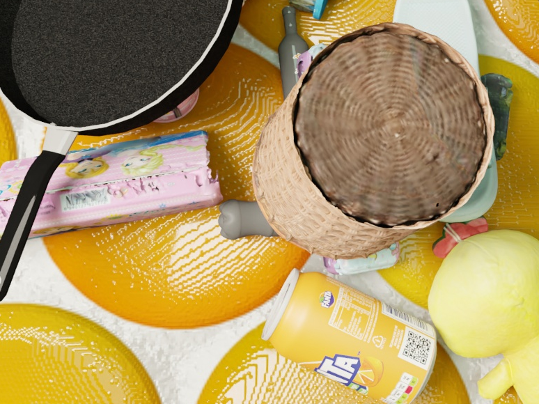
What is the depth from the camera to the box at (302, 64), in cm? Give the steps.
Edges: (298, 55), (380, 270)
Real span parallel to the image plane: about 21.5 cm
Span in pixels = sqrt((380 - 298)^2 + (270 - 55)^2) = 230 px
Focal length: about 640 px
Depth = focal length * real span / span in pixels = 640 * 21.5 / 230 = 59.8 cm
